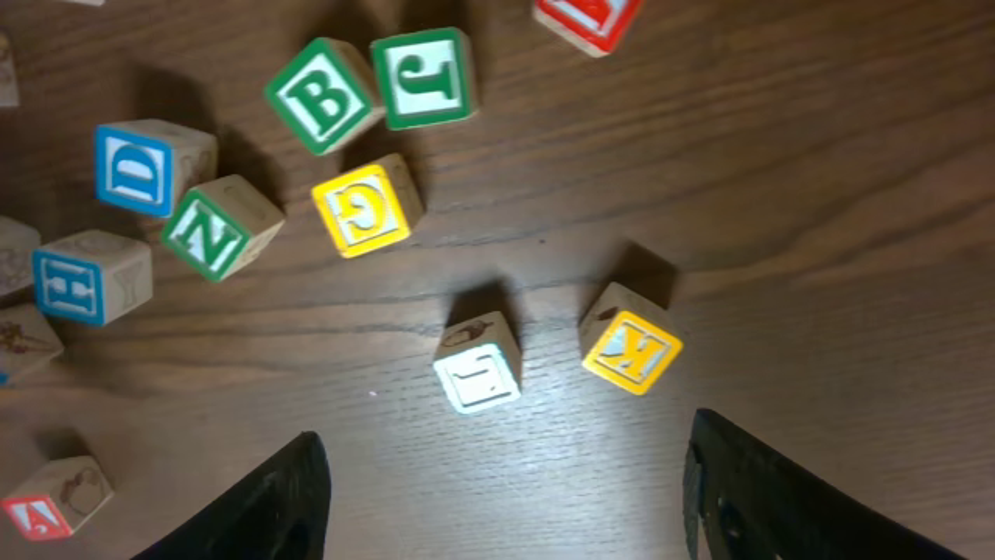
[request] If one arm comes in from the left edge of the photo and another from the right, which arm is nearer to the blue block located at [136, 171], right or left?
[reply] Left.
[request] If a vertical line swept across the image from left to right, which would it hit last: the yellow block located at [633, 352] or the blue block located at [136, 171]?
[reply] The yellow block.
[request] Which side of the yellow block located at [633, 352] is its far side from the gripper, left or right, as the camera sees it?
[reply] Right.
